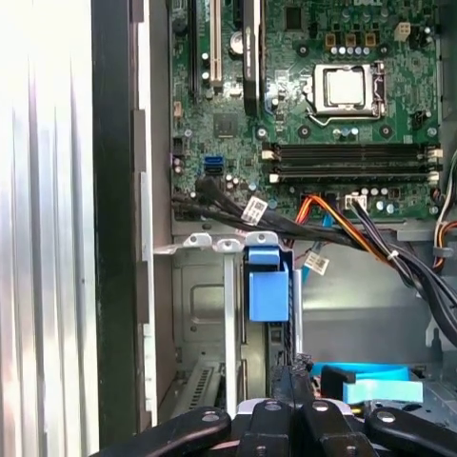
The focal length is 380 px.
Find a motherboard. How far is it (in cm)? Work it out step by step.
Location: (303, 97)
Edges: (171, 109), (438, 109)
Size in pixels = 438 - 171 = 267 px
Physical size: about 24.5 cm
Depth = focal length * physical size / size in pixels = 380 * 24.5 / 267 = 34.9 cm
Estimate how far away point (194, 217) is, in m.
0.34
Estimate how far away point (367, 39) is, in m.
0.34
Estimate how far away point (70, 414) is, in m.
0.35
